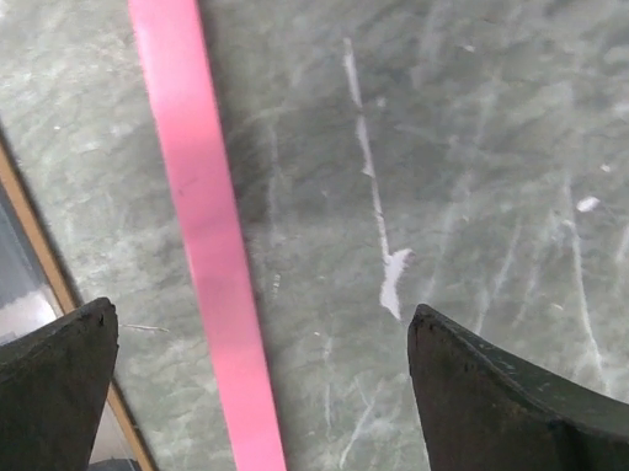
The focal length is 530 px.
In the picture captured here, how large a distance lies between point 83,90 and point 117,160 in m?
0.027

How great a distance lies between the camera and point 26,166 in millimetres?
188

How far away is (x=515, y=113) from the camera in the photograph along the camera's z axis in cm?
20.5

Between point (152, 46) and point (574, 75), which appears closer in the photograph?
point (152, 46)

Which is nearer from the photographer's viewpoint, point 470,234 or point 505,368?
point 505,368

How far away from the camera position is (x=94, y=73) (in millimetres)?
181

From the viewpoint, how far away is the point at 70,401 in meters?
0.111

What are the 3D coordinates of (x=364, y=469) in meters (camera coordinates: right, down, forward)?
(0.024, 0.113, 0.256)

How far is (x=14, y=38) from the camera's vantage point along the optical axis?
17.4cm

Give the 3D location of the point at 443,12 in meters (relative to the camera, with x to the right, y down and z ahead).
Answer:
(0.045, -0.078, 0.190)

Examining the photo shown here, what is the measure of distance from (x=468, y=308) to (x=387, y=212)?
5.9 cm

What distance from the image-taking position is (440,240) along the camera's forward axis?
219 millimetres

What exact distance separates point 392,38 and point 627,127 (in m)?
0.101

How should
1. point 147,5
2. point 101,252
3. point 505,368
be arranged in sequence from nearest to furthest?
1. point 505,368
2. point 147,5
3. point 101,252

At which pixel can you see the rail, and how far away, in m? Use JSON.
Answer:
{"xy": [196, 135], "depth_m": 0.186}

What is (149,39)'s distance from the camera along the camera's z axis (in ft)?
0.562

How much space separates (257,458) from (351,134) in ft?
0.494

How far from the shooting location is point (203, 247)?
20.2 centimetres
